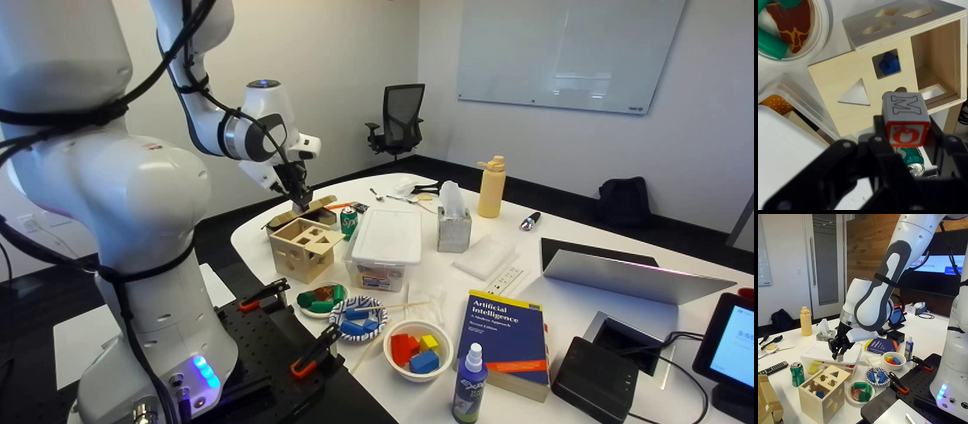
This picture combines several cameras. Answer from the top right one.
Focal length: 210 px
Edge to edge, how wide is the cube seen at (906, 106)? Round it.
3 centimeters, roughly.
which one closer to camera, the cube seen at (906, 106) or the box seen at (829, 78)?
The cube is closer to the camera.
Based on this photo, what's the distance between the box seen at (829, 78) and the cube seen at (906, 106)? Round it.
Approximately 14 centimeters.
